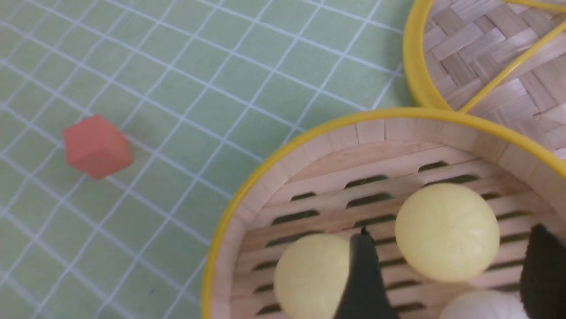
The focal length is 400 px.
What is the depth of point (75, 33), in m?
0.446
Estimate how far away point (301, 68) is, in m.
0.350
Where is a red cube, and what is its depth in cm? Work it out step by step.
Position in the image: (96, 146)
Opposite edges: (83, 119), (108, 175)
Span in the image = sqrt((108 - 83)**2 + (175 - 119)**2) = 61 px
Physical span ~ 5.1 cm
Depth = focal length * physical span / span in the image = 400 * 5.1 / 61 = 33.4 cm
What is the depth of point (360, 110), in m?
0.319
